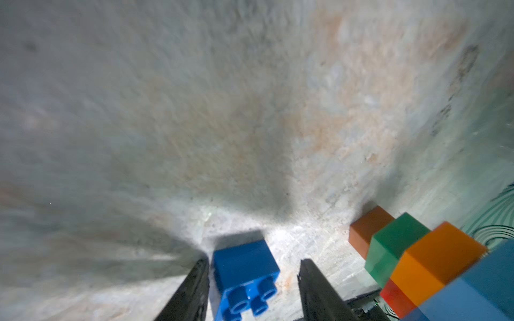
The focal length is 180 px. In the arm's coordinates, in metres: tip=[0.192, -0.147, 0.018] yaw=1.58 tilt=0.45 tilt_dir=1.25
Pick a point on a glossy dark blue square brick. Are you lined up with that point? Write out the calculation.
Glossy dark blue square brick: at (244, 266)
Where the gripper would land: (253, 265)
Error right in the picture ≈ -0.006 m
Error up in the picture ≈ 0.005 m
Picture right, in the arm's axes = (cos(yaw), sin(yaw)) = (cos(1.58), sin(1.58)) = (-0.009, 1.000)
Picture up, in the arm's axes = (-sin(yaw), cos(yaw)) = (-1.000, -0.009)
Move = error right * picture right + error up * picture up = -0.006 * (-0.009, 1.000) + 0.005 * (-1.000, -0.009) = (-0.005, -0.006) m
New position = tip + move = (0.192, -0.147) + (-0.005, -0.006) = (0.187, -0.153) m
Length of the move = sqrt((-0.005)^2 + (-0.006)^2) = 0.008 m
Lined up (within 0.02 m)? 0.008 < 0.02, so yes
